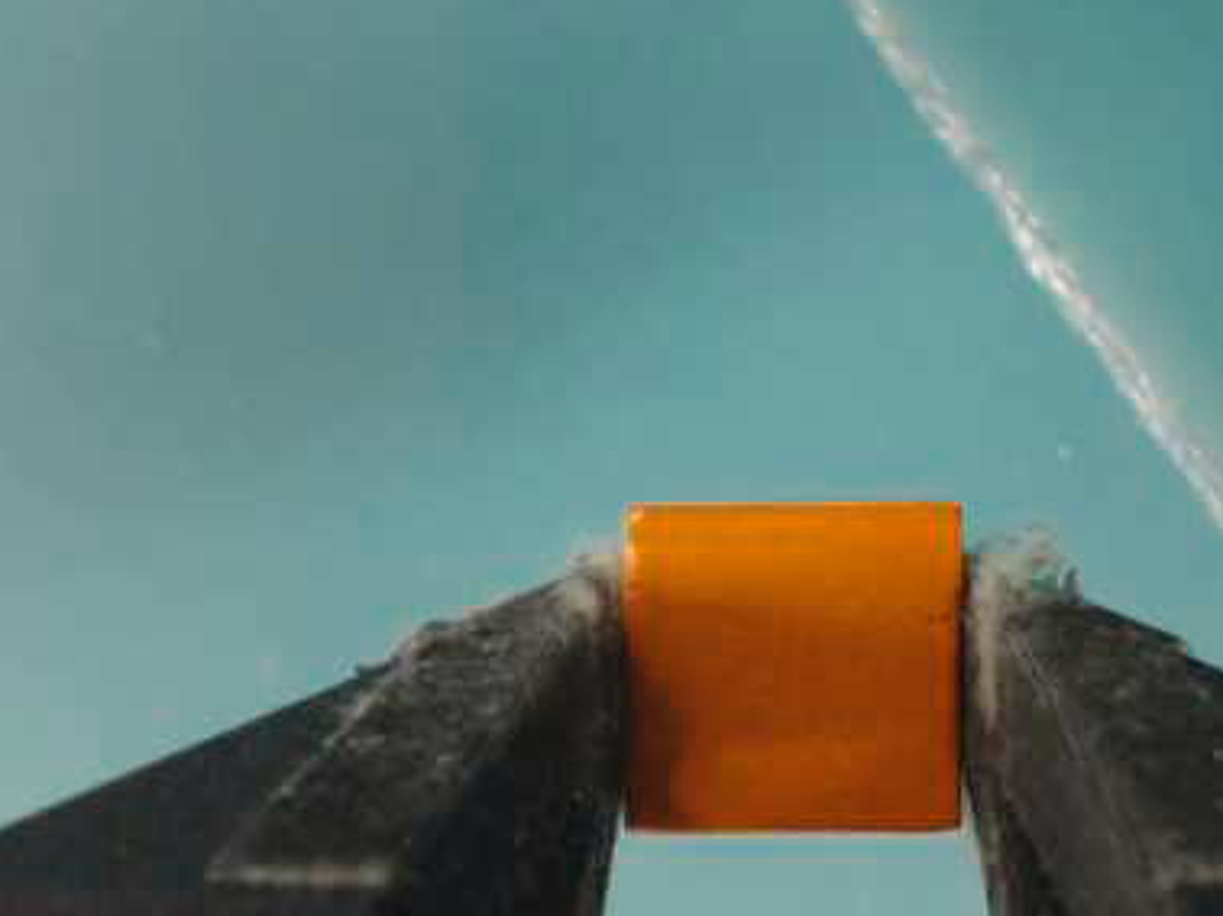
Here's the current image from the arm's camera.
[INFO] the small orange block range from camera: 5.6 inches.
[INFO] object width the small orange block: 0.9 inches.
